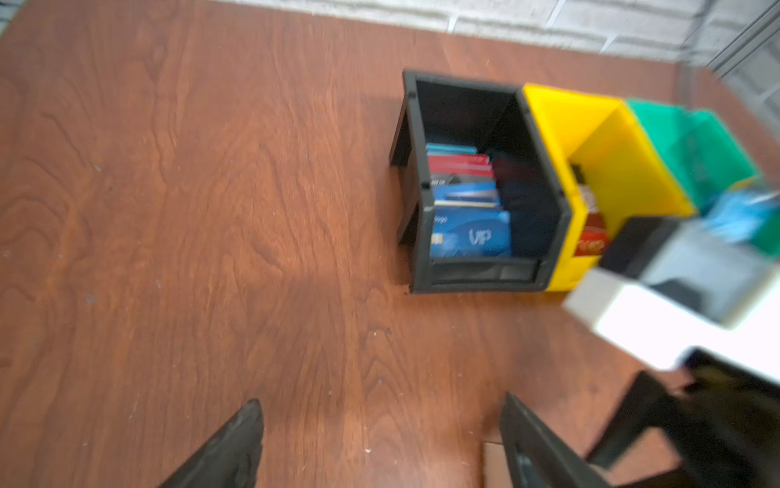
How far left/right, up/down and in/out from the fingertips is the black bin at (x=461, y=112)?
Answer: 8.4 centimeters right / 8.3 centimeters up / 24.4 centimeters forward.
Can you confirm the blue VIP card at (x=469, y=232) lies to the right of the end effector? Write 1 for yes and 0 for no.
Answer: 1
What's the distance from my viewpoint to the blue VIP card at (x=469, y=232)?
Answer: About 25.7 centimeters.
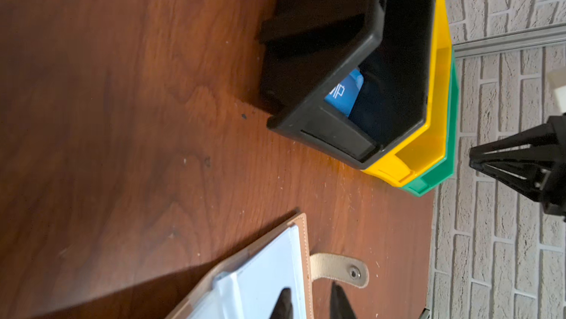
How far left/right, up/down and in/out from the fingertips is the blue credit card?
Answer: 2.6 centimeters right / 3.0 centimeters up / 15.0 centimeters forward.
Can you confirm the yellow bin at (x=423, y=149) lies to the right of the end effector? Write 1 for yes and 0 for no.
Answer: 1
What's the distance from my viewpoint to the yellow bin?
Answer: About 31.2 centimeters.
